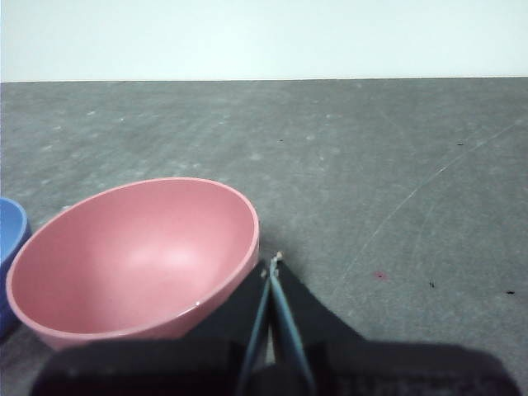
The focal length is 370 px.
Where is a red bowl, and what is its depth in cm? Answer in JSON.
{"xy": [142, 259], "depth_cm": 29.0}
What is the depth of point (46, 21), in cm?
81.8
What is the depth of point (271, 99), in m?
0.67
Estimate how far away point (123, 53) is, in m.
0.82
